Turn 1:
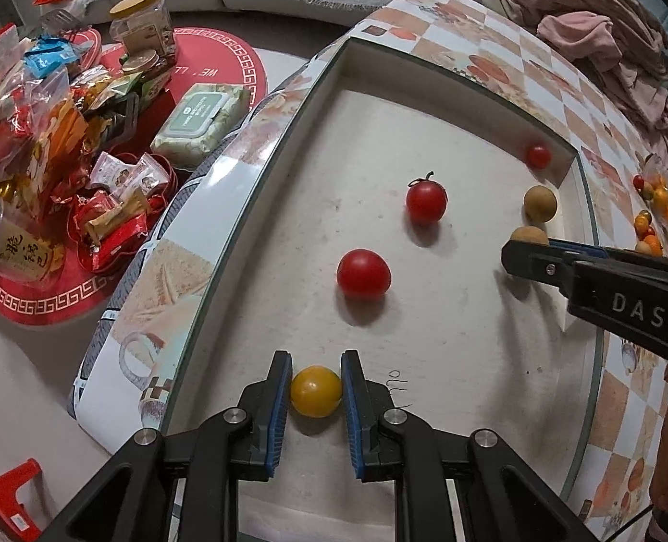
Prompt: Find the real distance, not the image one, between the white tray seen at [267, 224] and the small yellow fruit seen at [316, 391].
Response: Estimated: 8.4 cm.

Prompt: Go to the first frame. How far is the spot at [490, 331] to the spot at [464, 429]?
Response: Roughly 5.4 cm in a straight line.

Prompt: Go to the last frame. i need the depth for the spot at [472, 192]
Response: I'd estimate 17.2 cm.

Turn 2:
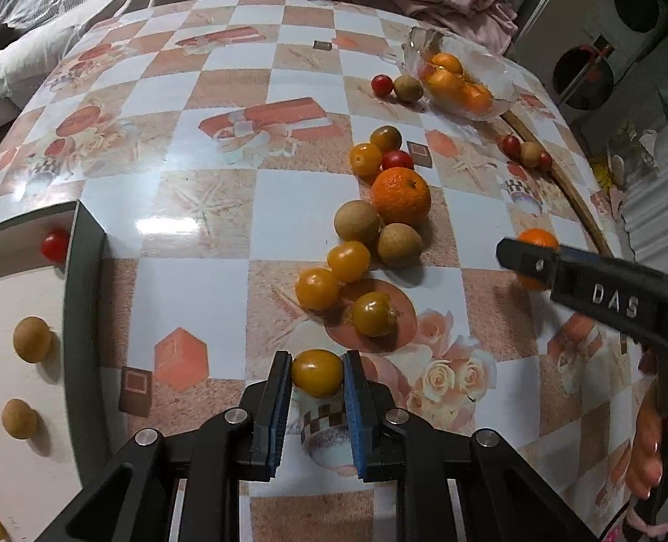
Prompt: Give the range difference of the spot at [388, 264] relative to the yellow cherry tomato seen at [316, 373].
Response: Just about 5.1 cm.

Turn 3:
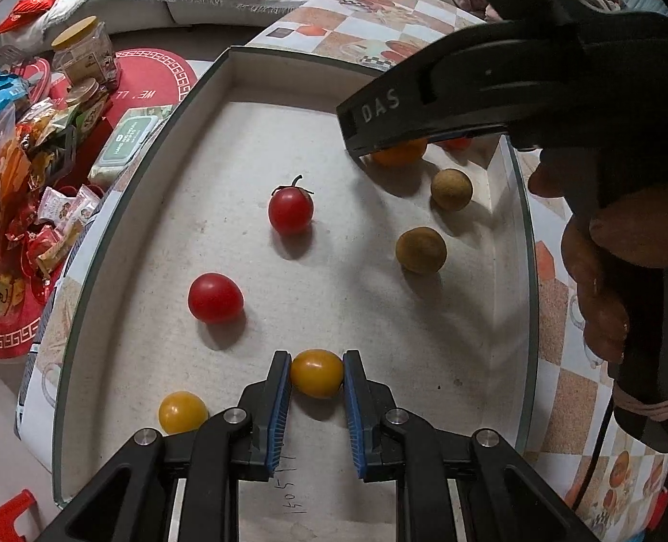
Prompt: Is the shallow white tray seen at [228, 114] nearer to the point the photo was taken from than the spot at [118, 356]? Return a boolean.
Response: false

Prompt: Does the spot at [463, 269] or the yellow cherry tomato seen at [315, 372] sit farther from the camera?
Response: That's the spot at [463, 269].

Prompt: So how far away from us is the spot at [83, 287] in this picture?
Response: Looks like 9.1 cm.

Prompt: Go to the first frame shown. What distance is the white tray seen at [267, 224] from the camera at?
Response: Around 14.6 cm.

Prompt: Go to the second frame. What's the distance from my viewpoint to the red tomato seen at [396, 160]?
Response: Looks like 18.0 cm.

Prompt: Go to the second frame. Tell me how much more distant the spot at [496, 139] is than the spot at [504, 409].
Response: 9.6 cm.

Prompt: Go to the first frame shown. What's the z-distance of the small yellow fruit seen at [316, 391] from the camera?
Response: The depth is 10.5 cm.

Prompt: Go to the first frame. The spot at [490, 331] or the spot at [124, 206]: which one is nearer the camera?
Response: That would be the spot at [490, 331].

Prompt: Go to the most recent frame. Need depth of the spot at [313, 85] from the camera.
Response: Maybe 18.1 cm.

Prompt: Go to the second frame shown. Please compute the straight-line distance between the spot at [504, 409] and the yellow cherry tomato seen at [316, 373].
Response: Estimated: 13.6 cm.

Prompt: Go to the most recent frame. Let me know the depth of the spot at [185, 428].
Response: Around 9.7 cm.

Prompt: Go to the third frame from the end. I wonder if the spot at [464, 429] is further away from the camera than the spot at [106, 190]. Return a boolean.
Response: false

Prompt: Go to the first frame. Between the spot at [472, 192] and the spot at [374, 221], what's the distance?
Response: Best guess: 7.5 cm.

